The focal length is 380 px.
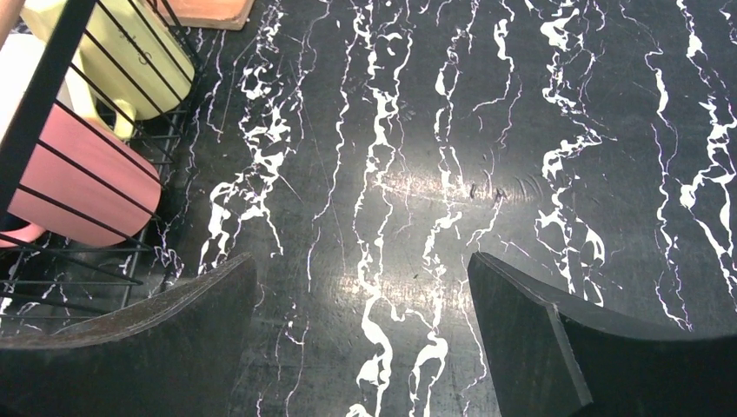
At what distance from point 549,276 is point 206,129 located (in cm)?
32.9

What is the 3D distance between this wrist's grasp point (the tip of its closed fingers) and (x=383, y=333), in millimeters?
149

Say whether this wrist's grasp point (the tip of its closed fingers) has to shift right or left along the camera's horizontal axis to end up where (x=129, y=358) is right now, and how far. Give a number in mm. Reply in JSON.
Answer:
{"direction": "left", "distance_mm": 42}

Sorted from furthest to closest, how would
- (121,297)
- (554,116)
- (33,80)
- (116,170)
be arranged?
(554,116) → (121,297) → (116,170) → (33,80)

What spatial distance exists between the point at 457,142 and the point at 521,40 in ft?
0.449

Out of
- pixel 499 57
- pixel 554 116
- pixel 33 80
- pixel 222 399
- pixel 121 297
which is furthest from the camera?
pixel 499 57

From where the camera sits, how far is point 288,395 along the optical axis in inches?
10.59

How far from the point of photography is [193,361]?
9.3 centimetres

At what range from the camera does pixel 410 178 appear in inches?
12.80

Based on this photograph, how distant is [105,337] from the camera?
67 millimetres

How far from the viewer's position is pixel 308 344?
0.922ft

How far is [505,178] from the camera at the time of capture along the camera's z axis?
0.319m

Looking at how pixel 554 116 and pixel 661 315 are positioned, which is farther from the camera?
pixel 554 116

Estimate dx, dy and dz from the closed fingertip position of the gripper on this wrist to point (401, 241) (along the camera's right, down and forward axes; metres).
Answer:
(0.028, 0.005, 0.156)

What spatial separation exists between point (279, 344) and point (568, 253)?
0.765 ft

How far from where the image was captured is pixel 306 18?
0.405 metres

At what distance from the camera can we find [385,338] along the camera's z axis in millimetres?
279

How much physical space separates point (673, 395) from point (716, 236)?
0.323 meters

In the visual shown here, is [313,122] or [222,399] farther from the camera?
[313,122]

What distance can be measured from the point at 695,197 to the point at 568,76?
148 millimetres

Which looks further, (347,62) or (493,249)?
(347,62)

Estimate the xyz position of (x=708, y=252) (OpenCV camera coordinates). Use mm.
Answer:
(258, 30, 283)

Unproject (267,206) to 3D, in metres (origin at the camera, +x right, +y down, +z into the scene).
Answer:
(-0.088, -0.005, 0.326)

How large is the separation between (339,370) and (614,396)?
0.234 m

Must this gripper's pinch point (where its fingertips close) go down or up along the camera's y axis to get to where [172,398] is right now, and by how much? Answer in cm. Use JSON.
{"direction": "down", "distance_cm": 2.3}

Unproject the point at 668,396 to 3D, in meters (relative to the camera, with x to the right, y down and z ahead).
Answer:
(0.044, 0.027, 0.055)

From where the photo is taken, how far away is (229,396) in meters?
0.118
